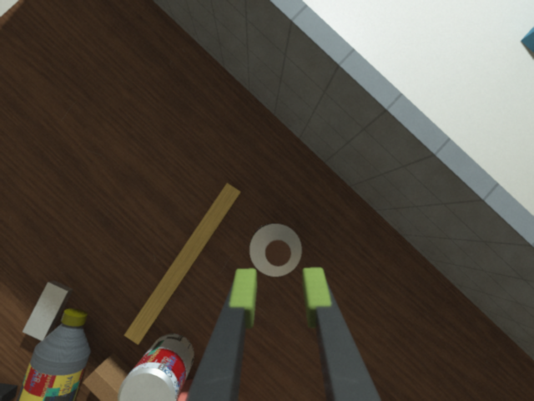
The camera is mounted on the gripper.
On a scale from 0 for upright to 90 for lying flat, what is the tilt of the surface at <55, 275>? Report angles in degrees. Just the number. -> 90
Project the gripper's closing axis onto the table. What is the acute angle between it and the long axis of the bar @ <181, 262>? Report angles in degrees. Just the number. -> 56
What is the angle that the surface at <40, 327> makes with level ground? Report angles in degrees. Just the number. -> 0
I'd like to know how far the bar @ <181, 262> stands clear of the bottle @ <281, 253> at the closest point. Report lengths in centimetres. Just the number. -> 5.3
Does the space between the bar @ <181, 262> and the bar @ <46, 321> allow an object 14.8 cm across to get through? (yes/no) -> no
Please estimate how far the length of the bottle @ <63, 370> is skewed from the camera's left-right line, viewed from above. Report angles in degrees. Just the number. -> 73
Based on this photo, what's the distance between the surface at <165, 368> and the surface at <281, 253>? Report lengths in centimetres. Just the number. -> 19.7
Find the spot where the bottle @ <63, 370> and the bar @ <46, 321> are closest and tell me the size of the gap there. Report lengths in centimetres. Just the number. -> 1.1
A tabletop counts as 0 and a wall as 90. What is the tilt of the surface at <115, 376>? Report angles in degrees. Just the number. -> 90
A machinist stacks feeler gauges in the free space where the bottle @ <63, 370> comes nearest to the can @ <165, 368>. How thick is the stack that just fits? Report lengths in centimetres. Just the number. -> 7.8
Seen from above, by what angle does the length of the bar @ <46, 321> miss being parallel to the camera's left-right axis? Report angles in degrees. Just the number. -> 65
